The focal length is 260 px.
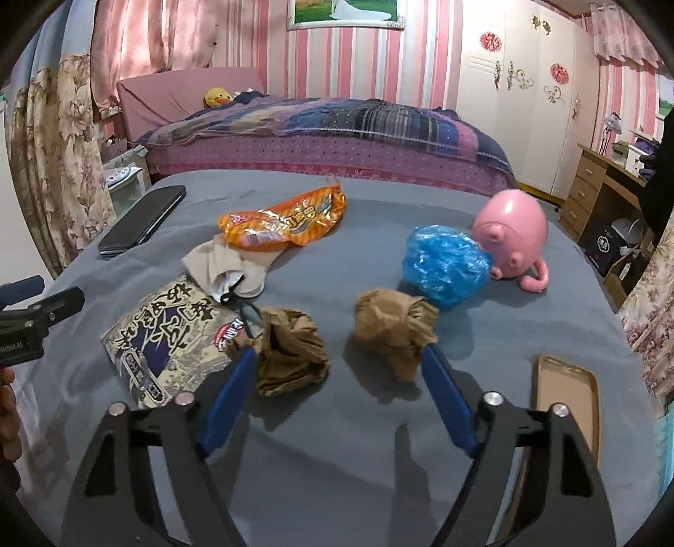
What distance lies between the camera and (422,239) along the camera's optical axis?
0.591 feet

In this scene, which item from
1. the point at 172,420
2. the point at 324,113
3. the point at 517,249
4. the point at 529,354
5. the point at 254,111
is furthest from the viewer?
the point at 254,111

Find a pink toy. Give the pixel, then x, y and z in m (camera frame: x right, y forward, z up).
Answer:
(510,236), at (0.148, 0.185, 0.034)

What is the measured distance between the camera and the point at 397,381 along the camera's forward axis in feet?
0.46

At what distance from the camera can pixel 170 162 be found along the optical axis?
1.21 metres

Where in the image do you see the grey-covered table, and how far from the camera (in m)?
(337,442), 0.113 m

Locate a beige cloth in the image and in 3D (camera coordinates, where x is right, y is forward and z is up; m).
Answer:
(223, 265), at (-0.084, 0.178, 0.008)

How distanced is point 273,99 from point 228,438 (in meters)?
3.04

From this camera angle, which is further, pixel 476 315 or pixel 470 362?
pixel 476 315

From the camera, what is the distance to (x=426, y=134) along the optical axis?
90.7cm

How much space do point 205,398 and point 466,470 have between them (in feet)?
0.43

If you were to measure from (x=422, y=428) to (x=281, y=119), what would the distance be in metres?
1.26

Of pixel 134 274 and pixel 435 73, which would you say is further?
pixel 435 73

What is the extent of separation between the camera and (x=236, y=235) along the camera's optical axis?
20.1 centimetres

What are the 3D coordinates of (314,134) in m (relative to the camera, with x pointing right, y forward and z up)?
(-0.102, 0.998, 0.610)

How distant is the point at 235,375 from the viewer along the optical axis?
0.275 ft

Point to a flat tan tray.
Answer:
(565, 391)

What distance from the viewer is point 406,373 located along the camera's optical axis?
138 mm

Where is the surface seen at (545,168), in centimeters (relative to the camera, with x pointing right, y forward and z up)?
(204.7, 177.6, 105.8)

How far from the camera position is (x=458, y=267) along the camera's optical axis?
158 millimetres

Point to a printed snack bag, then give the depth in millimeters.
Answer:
(169, 337), 143 millimeters

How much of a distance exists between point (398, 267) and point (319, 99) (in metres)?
2.40

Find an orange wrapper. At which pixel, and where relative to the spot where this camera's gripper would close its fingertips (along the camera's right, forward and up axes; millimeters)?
(282,223), offset (-54, 115, 87)
